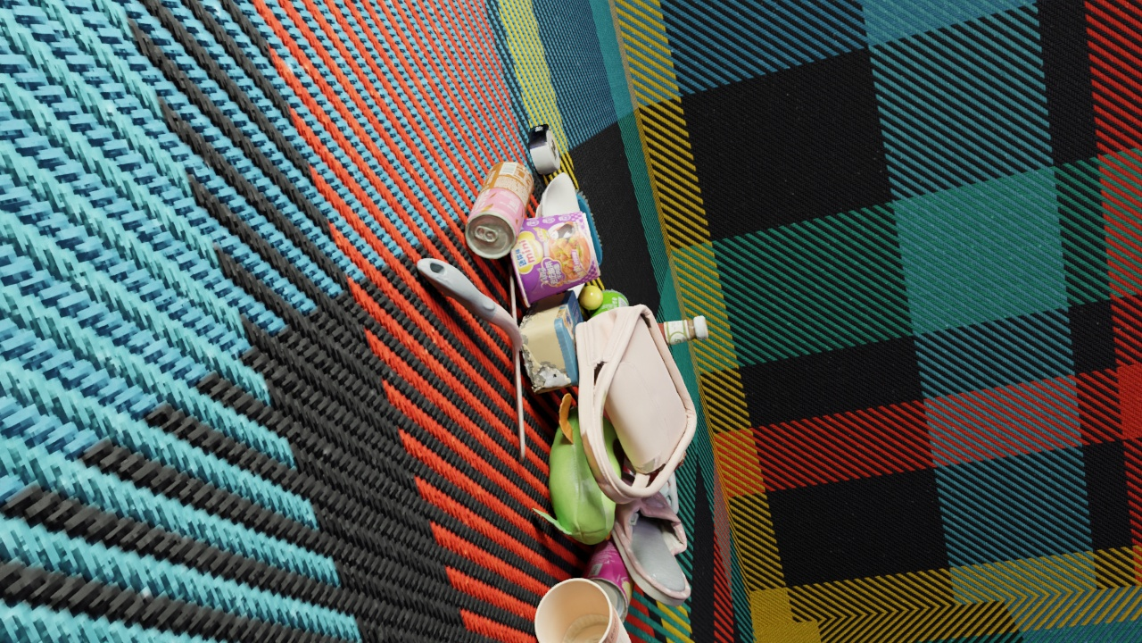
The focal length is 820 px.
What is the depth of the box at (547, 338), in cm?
102.7
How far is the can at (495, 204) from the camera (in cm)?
92.0
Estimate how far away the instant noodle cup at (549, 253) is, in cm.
99.9
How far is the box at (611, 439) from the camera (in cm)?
116.6
